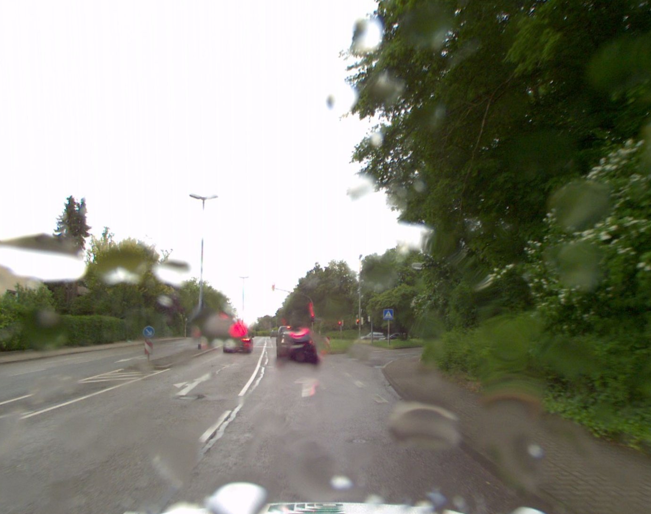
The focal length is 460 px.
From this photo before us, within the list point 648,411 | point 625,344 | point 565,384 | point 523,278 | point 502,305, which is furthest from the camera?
point 502,305

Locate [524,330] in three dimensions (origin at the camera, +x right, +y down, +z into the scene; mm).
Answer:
(4682, 1758, 11024)

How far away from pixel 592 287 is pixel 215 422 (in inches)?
244

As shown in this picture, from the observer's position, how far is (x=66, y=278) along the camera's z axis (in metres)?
47.5

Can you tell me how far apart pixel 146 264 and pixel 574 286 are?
47092 mm

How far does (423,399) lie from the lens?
31.1 ft

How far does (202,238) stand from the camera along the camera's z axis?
3117 centimetres

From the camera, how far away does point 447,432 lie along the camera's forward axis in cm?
648

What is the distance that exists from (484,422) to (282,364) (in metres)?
13.9

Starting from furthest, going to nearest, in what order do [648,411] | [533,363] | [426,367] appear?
[426,367] > [533,363] > [648,411]

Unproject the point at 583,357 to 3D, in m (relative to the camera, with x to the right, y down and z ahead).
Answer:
(3.61, 1.43, 6.55)

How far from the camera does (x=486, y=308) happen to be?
593 inches

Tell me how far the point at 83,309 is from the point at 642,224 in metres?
46.9

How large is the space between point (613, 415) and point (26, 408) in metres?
9.87

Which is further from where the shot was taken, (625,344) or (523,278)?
(523,278)

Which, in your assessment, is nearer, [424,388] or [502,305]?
[424,388]

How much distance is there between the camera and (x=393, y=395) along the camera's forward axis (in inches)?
438

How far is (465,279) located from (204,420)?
10.3 m

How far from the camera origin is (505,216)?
13434mm

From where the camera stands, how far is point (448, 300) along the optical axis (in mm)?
19108

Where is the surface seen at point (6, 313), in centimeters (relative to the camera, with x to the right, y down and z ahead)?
(-1660, 288, 2267)

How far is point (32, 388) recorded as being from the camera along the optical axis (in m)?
11.0

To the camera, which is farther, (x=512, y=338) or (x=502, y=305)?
(x=502, y=305)
